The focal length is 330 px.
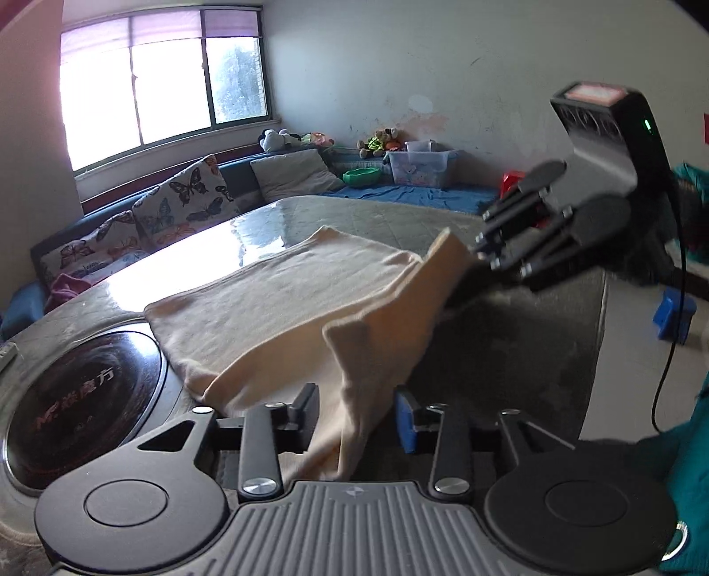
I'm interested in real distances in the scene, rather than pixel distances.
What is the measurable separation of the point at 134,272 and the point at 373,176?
1.88 m

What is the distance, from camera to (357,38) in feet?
6.05

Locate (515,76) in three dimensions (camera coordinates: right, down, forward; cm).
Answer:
(96.0, -142.2, 142.8)

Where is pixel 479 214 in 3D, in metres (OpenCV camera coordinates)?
(0.594, -0.470, 1.452)

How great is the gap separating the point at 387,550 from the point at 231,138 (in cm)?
306.8

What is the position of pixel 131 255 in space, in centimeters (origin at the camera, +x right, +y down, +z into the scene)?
(-111.3, -28.5, 134.4)

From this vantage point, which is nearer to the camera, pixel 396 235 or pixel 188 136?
pixel 396 235

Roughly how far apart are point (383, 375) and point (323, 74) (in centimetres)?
285.9

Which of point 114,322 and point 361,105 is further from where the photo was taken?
point 361,105

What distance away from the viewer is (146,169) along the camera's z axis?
1971 mm

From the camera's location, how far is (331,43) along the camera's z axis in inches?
77.92

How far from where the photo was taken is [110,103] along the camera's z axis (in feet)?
5.21

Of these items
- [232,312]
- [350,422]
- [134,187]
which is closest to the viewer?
[350,422]

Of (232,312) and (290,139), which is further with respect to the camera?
(290,139)

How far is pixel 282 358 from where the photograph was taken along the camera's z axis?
21.8 centimetres

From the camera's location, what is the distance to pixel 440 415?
0.343 feet

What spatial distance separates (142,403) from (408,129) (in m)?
2.38

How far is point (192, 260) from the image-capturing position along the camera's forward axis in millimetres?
465

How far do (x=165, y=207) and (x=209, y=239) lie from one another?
133.4 centimetres

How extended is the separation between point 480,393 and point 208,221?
1.85 meters

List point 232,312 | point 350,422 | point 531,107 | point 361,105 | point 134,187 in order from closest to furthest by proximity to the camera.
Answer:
point 350,422 < point 232,312 < point 531,107 < point 134,187 < point 361,105

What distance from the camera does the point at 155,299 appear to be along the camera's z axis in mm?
367

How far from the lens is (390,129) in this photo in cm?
210.1
